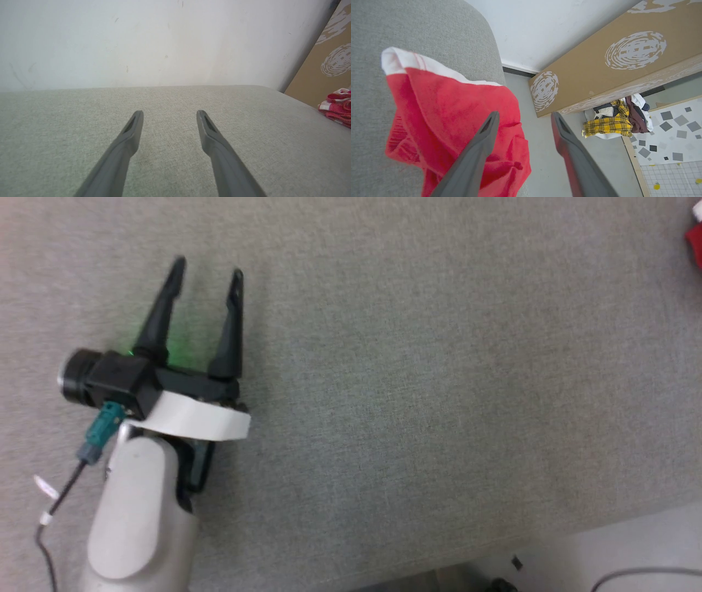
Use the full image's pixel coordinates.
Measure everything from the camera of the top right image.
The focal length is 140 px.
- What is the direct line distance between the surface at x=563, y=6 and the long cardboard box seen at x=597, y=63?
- 249mm
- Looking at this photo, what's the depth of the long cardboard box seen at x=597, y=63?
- 547mm
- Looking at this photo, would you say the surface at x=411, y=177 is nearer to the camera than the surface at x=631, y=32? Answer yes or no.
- yes
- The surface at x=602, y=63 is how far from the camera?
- 530mm
